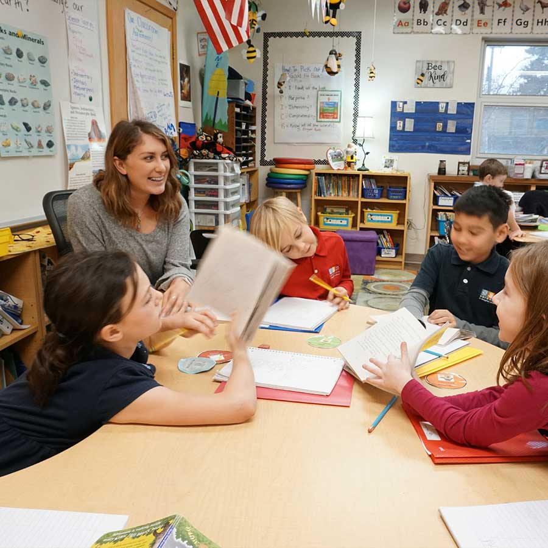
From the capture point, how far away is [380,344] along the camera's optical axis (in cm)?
130

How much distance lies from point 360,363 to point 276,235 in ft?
2.40

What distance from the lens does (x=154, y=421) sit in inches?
39.7

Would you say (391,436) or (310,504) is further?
(391,436)

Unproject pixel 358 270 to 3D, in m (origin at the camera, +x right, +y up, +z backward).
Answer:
(0.84, 0.04, -5.11)

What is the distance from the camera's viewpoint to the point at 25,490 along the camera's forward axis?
2.73 ft

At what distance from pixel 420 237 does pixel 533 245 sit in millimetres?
4837

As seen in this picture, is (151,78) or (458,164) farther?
(458,164)

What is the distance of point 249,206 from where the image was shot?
5734 millimetres

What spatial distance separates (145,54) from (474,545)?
351 cm

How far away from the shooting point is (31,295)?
7.33 feet

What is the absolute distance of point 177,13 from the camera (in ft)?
13.2

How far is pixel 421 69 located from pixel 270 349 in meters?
4.77

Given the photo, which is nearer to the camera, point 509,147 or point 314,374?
point 314,374

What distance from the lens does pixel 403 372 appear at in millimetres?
1104

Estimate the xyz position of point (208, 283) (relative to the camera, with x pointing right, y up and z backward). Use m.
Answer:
(-0.14, -0.02, -1.08)

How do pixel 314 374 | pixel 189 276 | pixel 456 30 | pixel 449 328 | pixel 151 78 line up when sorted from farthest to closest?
1. pixel 456 30
2. pixel 151 78
3. pixel 189 276
4. pixel 449 328
5. pixel 314 374

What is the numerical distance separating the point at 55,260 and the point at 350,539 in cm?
214

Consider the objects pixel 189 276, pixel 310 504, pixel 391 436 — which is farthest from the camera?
pixel 189 276

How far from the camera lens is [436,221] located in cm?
562

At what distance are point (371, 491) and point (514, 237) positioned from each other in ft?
8.77

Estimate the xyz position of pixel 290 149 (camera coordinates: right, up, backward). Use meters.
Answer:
(0.18, 1.37, -5.72)

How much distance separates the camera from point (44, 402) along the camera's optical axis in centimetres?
101
